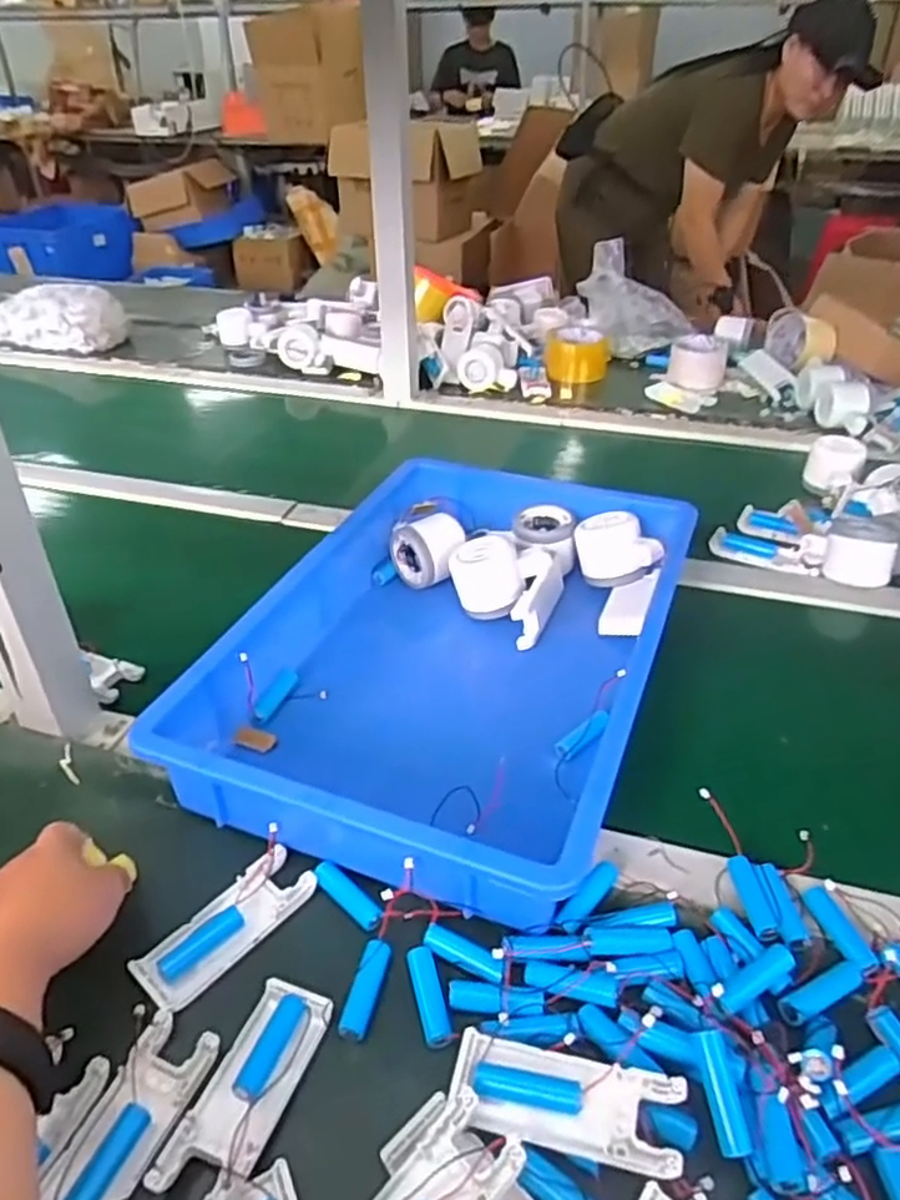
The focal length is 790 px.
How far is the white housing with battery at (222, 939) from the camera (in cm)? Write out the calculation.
Edge pixels: (151, 1000), (311, 871)
True size ≈ 12.0 cm
Size in the image = √((311 - 151)² + (1000 - 871)²) = 206 px
Depth = focal length × true size / size in the image = 790 × 12.0 / 206 = 46.0 cm
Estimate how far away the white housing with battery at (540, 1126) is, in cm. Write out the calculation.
Edge pixels: (451, 1098), (678, 1151)
True size ≈ 11.0 cm
Size in the image = √((678 - 451)² + (1151 - 1098)²) = 233 px
Depth = focal length × true size / size in the image = 790 × 11.0 / 233 = 37.3 cm
